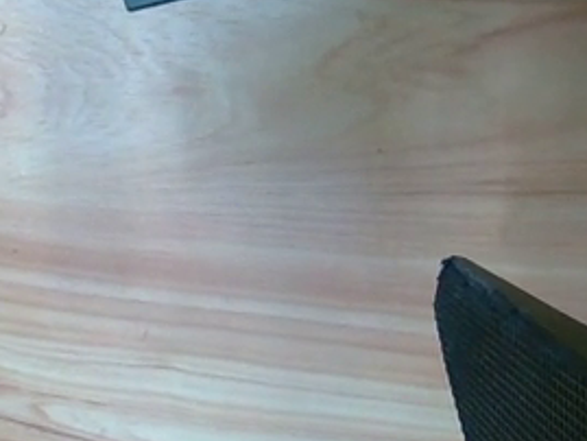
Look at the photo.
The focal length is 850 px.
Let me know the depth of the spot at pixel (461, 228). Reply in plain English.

The estimated depth of the spot at pixel (461, 228) from the camera is 17cm.

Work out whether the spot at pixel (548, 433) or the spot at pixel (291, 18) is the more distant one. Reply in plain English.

Out of the spot at pixel (548, 433) and the spot at pixel (291, 18), the one further from the camera is the spot at pixel (291, 18).

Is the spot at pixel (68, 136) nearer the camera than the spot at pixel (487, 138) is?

No.

